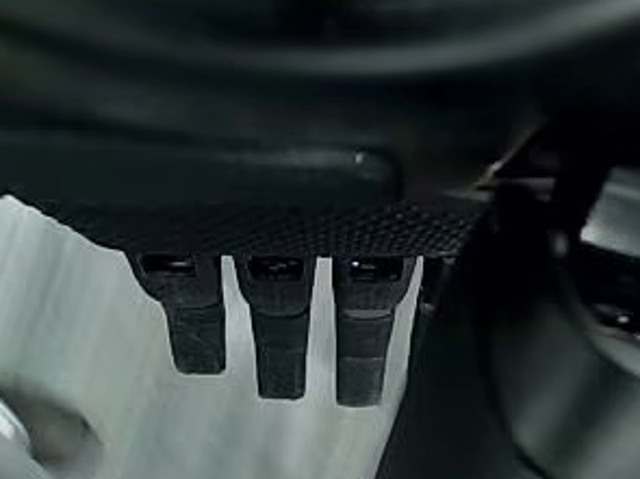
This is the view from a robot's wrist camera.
**Question:** Compute the depth of the spot at (50, 185) in camera coordinates. Roughly is fine.
**Answer:** Roughly 0.07 m.

**Question:** Which has the lower depth value, the spot at (137, 447) or the spot at (502, 408)?
**Answer:** Should be the spot at (502, 408).

**Question:** How far back from the lens is the spot at (465, 339)? Roughly is fine.
**Answer:** Roughly 0.07 m.

**Question:** Estimate depth: the spot at (526, 96). Roughly is fine.
**Answer:** 0.05 m.

**Question:** Not the pixel distance, the real one: how far is the spot at (465, 339) from the spot at (137, 447)? Roughly is fine.
**Answer:** Looks like 0.60 m.

**Question:** Who's farther from the camera here, the spot at (463, 339) or the spot at (74, 313)?
**Answer:** It would be the spot at (74, 313).

